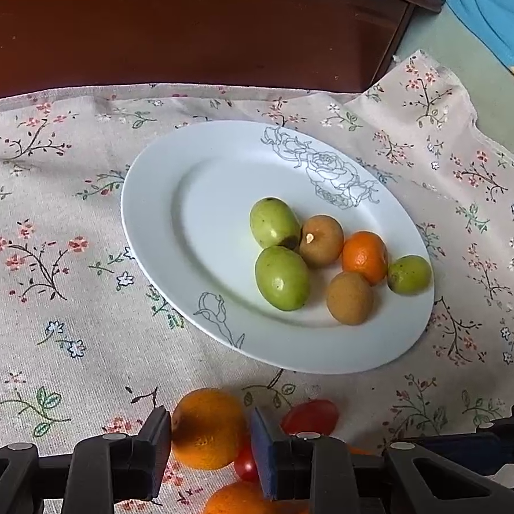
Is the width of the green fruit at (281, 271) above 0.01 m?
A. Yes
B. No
A
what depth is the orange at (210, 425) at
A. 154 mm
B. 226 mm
A
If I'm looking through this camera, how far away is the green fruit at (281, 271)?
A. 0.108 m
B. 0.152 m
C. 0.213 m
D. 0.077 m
C
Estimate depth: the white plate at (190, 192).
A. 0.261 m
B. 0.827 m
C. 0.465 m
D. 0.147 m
A
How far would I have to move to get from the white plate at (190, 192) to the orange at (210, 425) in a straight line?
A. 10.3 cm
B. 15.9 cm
B
